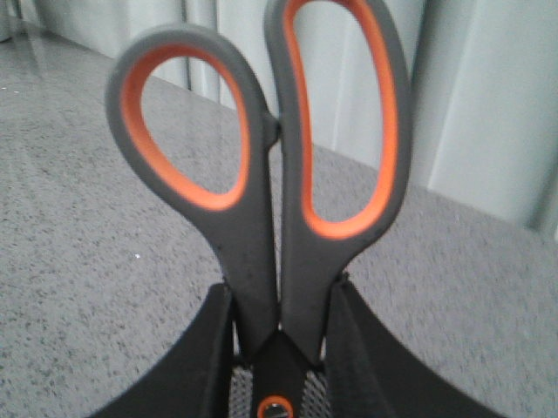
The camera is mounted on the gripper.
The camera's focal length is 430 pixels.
Between the spot at pixel x=375, y=23 and the spot at pixel x=23, y=202, how much farther out is the latter, in centimetres?
About 25.5 centimeters further away.
How far is the spot at pixel x=538, y=281 from where the picture was taken, in centimetres?
Somewhere near 32.1 centimeters.
How far is the spot at pixel x=311, y=92 from the spot at pixel x=375, y=23, in centimetres?
The distance is about 38.5 centimeters.
What distance separates the spot at pixel x=311, y=92 from the camera, in centimetres?
Estimated at 49.7 centimeters.
Work out how far the spot at pixel x=414, y=192 is from the camera's viewpoint. [centimetres]
The spot at pixel x=414, y=192 sits about 42.1 centimeters away.
Depth to the spot at pixel x=376, y=175, please. [centimetres]
Looks like 44.8 centimeters.
From the camera, how far is the spot at pixel x=68, y=90, in centimetres?
Depth: 61.6 centimeters.
